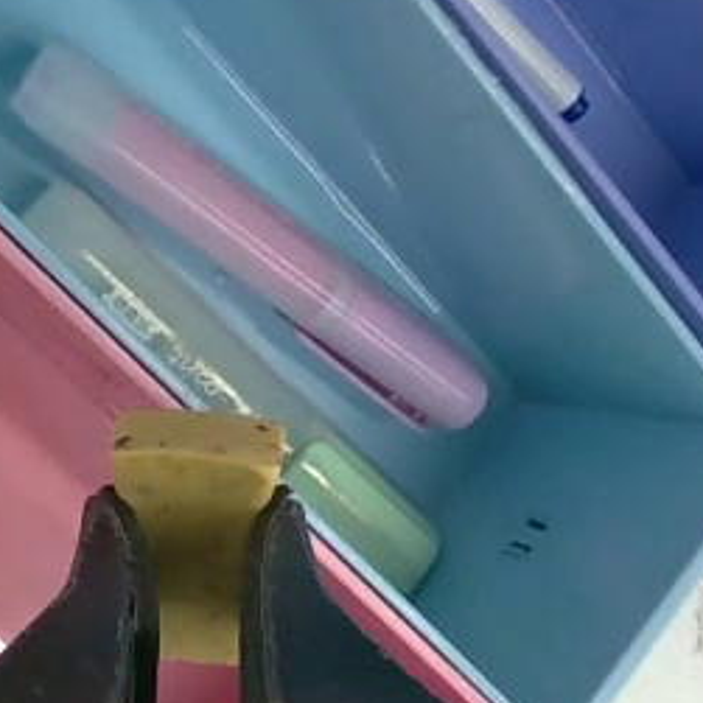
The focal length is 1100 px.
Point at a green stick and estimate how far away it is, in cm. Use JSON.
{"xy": [362, 516], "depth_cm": 23.3}
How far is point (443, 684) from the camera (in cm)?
18.5
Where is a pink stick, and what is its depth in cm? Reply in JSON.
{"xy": [261, 228], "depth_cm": 21.7}
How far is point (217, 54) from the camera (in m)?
0.228
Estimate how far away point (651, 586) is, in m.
0.198
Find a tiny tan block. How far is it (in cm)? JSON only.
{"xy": [200, 511], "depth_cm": 13.2}
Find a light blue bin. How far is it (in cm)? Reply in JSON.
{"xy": [371, 74], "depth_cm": 19.6}
